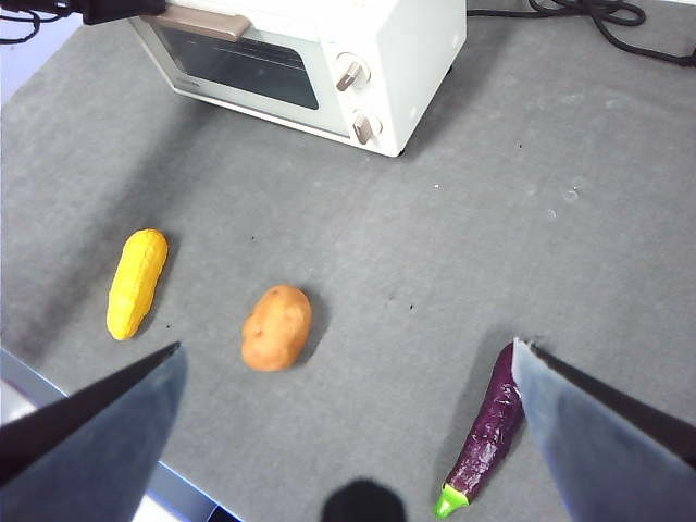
1. is the yellow corn cob @ (137,283) more distant from the lens than the surface at (595,420)
yes
2. Give me the depth of the surface at (549,263). Answer in inches. A rough figure will do.
20 in.
3. Tell me by how much the surface at (463,261) is farther from the camera than the long dark purple eggplant @ (489,430). Answer in inches. A rough figure will do.
Depth difference is 4 in.
4. Which of the surface at (457,395) and the surface at (112,345) is at the front, depth-wise?
That's the surface at (457,395).
5. Estimate the true distance between the yellow corn cob @ (137,283) and the long dark purple eggplant @ (489,430). Answer in inches. A rough figure will do.
About 16 in.
6. What distance separates the surface at (382,318) from the camera? Answer in inches. A rough figure will do.
It's 20 in away.
7. depth of the surface at (447,187)
Answer in inches. A rough figure will do.
The depth is 23 in.
